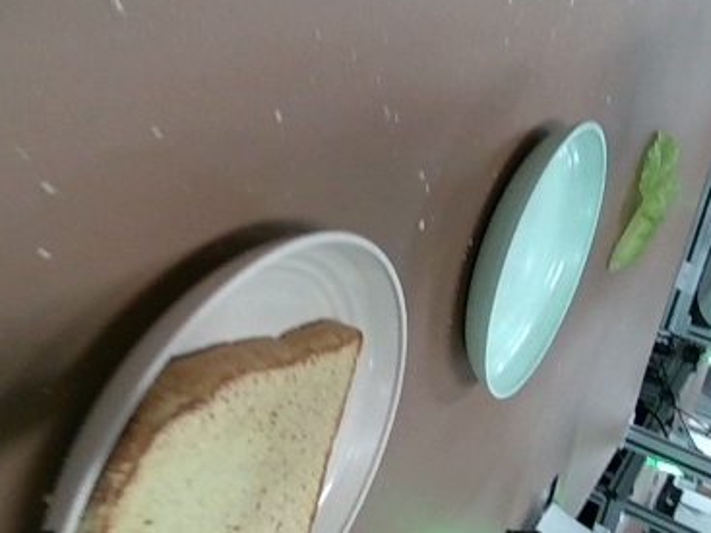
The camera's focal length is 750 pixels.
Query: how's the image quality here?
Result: a bit soft and grainy
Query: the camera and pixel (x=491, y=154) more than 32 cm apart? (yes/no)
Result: Yes.
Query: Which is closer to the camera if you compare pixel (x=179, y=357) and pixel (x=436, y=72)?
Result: Pixel (x=179, y=357).
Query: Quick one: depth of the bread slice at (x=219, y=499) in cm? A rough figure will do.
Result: 28 cm.
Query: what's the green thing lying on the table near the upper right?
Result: a leafy green piece, like lettuce
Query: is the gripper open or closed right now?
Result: can't tell, the gripper's fingers aren't clearly visible in the photo.
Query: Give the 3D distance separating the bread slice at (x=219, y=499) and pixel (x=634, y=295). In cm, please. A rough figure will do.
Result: 93 cm.
